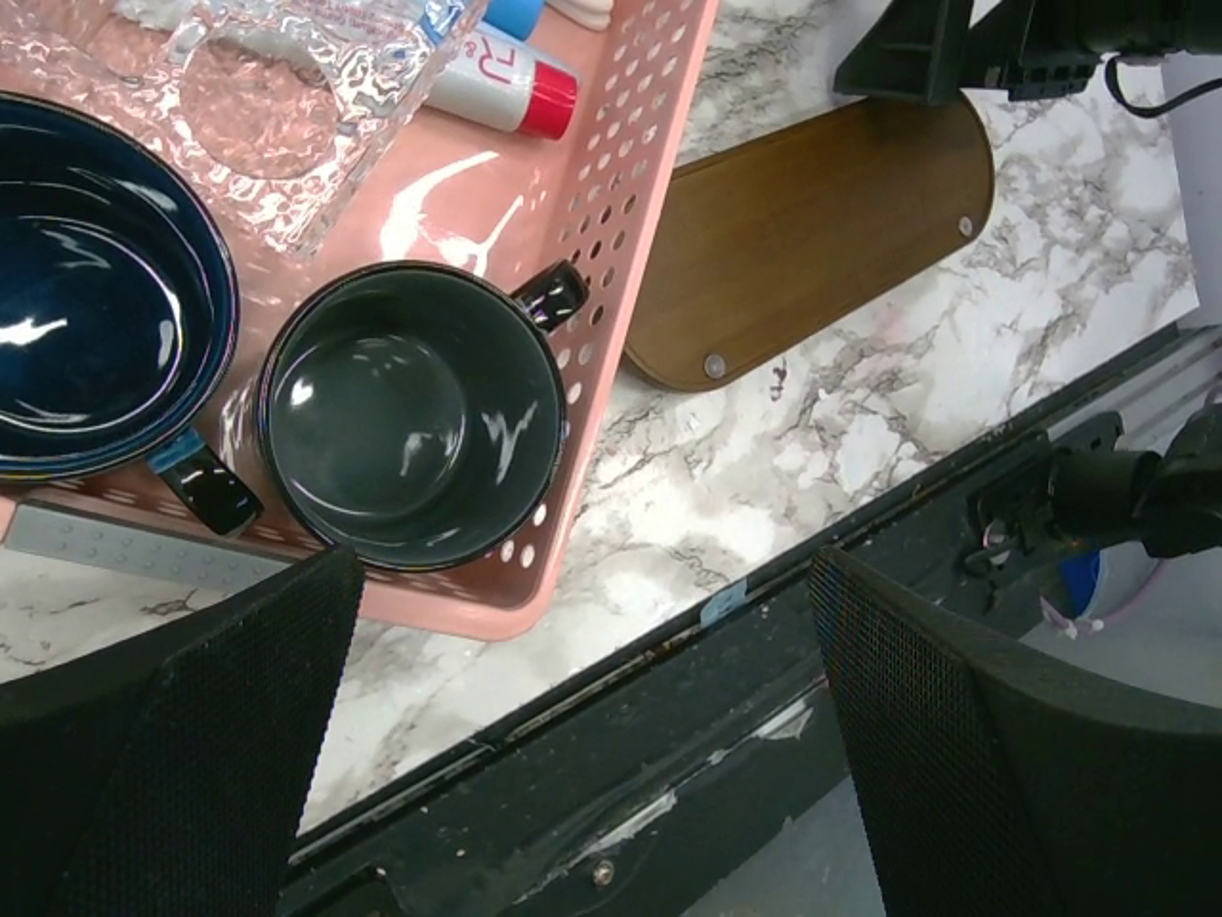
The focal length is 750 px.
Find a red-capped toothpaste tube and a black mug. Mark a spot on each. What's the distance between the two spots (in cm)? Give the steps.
Red-capped toothpaste tube: pixel (499, 85), depth ≈ 28.9 cm
Black mug: pixel (409, 405), depth ≈ 29.0 cm
Offset across the image ≈ 12.9 cm
Depth offset = 29.0 - 28.9 = 0.1 cm
Distance = √(offset across the image² + depth offset²) = √(12.9² + 0.1²) = 12.9 cm
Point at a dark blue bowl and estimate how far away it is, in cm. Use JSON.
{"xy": [117, 266], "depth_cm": 23.8}
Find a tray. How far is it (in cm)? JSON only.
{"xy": [493, 205], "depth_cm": 32.3}
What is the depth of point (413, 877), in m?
0.308
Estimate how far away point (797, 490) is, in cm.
41.9
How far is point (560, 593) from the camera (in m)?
0.342
